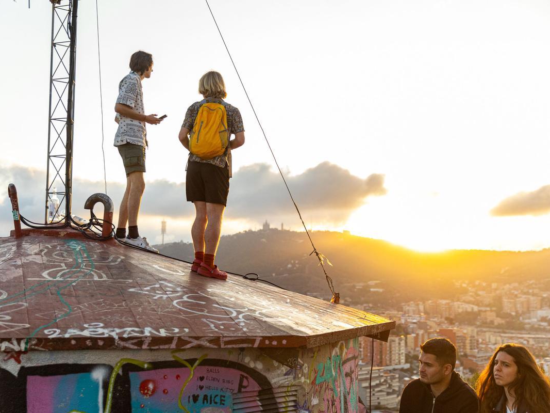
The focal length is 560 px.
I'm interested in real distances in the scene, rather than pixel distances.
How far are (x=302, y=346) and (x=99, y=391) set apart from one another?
148 centimetres

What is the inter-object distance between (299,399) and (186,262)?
104 inches

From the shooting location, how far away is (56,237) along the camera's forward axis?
6.17m

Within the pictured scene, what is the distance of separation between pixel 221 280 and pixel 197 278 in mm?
392

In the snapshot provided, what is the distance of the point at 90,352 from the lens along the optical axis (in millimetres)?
3734

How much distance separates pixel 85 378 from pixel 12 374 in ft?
1.50

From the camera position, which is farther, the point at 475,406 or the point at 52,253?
the point at 52,253

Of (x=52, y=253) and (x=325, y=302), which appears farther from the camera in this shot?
(x=325, y=302)

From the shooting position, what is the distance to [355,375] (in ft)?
20.1

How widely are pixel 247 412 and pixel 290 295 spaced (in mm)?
2597

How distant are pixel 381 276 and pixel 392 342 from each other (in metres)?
23.0

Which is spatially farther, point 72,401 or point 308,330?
point 308,330

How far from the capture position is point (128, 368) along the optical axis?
12.6 ft

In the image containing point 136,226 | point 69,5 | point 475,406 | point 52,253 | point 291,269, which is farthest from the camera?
point 291,269

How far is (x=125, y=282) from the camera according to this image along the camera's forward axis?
4.90 meters

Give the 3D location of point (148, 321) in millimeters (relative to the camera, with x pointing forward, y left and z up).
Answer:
(4037, 914, -830)

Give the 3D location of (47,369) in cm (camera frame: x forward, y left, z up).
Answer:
(366, 150, -107)

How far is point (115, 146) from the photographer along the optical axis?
22.5ft

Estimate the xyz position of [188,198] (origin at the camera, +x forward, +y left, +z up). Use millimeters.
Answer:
(5811, 902, 83)

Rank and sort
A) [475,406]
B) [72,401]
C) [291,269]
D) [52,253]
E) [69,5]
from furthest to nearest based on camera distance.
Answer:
[291,269], [69,5], [52,253], [475,406], [72,401]

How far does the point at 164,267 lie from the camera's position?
581 centimetres

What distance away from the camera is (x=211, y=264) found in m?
5.88

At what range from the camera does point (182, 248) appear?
58390 millimetres
